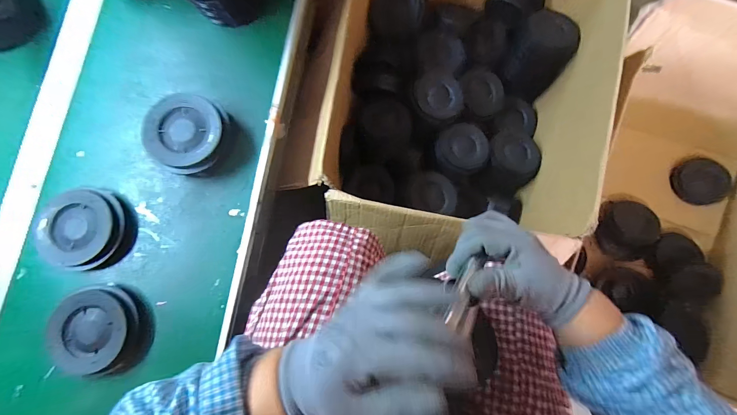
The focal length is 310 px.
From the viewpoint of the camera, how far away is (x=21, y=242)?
471 mm

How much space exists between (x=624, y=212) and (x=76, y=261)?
1144mm

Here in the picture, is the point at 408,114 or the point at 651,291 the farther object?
the point at 651,291

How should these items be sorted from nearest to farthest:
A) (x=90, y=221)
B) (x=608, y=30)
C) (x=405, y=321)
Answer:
(x=405, y=321), (x=90, y=221), (x=608, y=30)

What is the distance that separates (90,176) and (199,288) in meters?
0.245

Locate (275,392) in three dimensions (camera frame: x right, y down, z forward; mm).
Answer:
(-69, 138, 233)

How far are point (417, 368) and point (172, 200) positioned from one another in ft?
1.490

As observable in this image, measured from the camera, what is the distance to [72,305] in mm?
439

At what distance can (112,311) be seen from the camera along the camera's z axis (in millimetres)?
430

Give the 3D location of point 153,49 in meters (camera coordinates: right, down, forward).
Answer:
(-0.367, -0.271, 0.536)

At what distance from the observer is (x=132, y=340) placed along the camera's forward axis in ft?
1.431

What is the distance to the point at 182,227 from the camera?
481mm

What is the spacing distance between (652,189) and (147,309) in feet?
4.206

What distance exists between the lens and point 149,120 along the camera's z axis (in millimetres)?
446

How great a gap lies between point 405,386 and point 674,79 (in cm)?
104.9

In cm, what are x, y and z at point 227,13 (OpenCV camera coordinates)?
(-23.9, -32.8, 53.1)

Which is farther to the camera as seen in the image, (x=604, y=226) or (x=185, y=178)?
(x=604, y=226)

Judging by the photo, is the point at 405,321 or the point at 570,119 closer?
the point at 405,321

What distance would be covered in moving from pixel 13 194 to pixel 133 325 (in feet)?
0.919

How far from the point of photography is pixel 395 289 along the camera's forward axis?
0.245m

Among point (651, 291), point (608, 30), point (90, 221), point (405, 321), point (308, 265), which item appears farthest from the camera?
point (651, 291)

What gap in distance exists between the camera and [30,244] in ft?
1.527

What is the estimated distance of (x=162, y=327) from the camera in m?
0.459
